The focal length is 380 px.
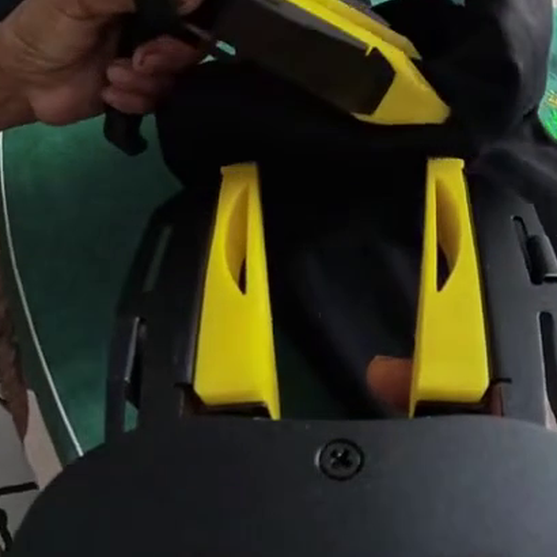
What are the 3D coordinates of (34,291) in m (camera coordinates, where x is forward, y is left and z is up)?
(0.243, 0.167, -0.018)

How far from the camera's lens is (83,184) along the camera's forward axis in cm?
27.5

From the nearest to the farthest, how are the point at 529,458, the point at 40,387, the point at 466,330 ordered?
the point at 529,458 < the point at 466,330 < the point at 40,387

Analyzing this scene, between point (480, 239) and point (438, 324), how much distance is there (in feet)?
0.086

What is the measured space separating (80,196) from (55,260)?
2.07 inches

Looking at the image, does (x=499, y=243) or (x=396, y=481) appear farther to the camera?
(x=499, y=243)

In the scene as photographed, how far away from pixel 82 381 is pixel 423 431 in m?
0.226

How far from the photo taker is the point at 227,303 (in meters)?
0.082

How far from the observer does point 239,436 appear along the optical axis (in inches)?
2.28

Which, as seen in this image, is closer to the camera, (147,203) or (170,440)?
(170,440)

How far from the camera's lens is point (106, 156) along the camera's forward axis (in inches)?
11.18

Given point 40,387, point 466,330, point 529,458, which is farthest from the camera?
point 40,387

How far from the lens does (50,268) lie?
250mm

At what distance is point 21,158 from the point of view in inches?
11.10

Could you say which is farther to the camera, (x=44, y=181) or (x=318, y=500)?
(x=44, y=181)

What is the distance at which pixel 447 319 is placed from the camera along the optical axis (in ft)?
0.234

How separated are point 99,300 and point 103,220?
59mm

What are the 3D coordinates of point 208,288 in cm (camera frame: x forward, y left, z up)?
(8.6, 1.5, -0.3)

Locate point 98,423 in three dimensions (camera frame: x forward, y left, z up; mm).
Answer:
(217, 107, -89)

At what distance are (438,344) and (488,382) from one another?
0.039 feet

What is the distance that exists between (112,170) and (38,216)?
6.7 cm

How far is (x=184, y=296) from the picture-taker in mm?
85

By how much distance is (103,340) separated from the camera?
0.235m
